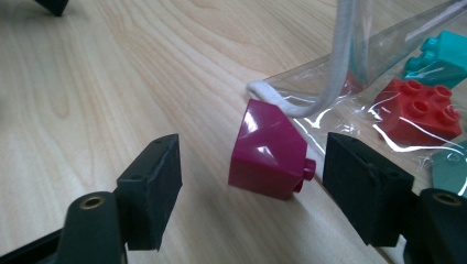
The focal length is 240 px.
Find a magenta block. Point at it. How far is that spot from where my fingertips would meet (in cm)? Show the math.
Where the fingertips would meet: pixel (252, 146), depth ≈ 11.2 cm
Magenta block: pixel (270, 151), depth ≈ 9.6 cm
Forward = object depth - fingertip depth = 9.6 - 11.2 = -1.6 cm
Right of the fingertips ≈ 0.6 cm
Down from the fingertips ≈ 0.1 cm
Distance = sqrt(forward^2 + right^2 + down^2) = sqrt((-1.6)^2 + 0.6^2 + 0.1^2) = 1.7 cm
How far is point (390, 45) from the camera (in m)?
0.177
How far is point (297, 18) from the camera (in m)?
0.198
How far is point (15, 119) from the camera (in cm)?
13.1
